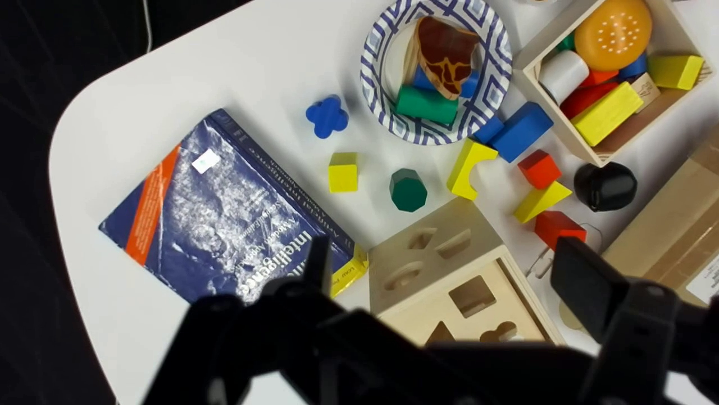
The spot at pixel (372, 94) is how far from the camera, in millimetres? 421 mm
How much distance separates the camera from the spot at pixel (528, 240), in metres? 0.518 m
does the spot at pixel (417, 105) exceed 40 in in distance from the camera no
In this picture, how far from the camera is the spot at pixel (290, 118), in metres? 0.465 m
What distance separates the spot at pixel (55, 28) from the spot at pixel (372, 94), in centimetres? 120.3 cm
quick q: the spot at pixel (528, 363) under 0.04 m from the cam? no
